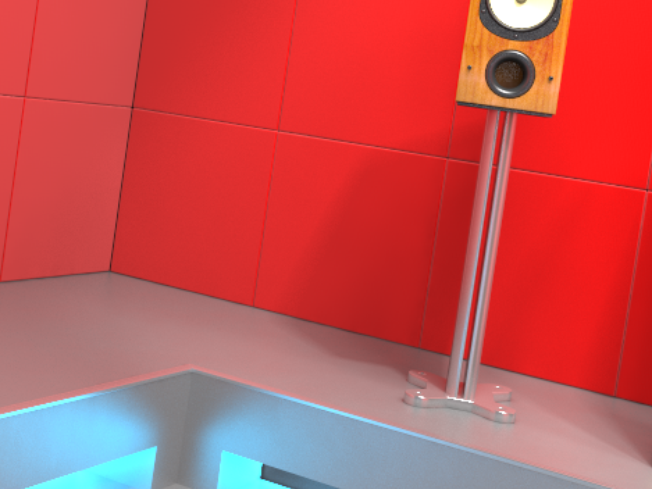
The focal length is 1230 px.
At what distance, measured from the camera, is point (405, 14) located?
325 centimetres

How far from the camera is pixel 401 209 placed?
328cm

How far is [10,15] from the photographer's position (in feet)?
10.1

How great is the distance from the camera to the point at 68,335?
277cm

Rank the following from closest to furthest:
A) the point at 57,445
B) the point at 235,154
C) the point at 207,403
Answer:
the point at 57,445 → the point at 207,403 → the point at 235,154

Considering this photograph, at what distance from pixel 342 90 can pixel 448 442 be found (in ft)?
4.04

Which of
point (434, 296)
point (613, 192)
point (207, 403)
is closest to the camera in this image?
point (207, 403)

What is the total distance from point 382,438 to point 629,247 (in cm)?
91

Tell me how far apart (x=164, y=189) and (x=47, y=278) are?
0.44 meters

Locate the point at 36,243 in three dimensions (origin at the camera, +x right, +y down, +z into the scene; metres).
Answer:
(-0.80, 0.00, 3.35)

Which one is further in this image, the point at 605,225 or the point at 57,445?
the point at 605,225

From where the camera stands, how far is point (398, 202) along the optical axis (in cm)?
328

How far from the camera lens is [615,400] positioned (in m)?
3.03

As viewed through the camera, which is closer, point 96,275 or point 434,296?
point 434,296

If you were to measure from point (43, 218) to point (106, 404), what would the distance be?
1.11 m

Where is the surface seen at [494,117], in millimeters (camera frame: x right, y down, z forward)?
(352, -269, 2623)

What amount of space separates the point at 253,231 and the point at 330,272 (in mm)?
260

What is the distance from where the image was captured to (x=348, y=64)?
3.32m

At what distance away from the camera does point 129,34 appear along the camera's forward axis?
3.55 metres

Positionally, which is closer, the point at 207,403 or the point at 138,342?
the point at 207,403

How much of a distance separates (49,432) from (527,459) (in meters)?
0.88

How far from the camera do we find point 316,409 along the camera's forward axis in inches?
99.4

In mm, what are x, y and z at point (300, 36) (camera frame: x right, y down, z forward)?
(-68, -573, 3381)
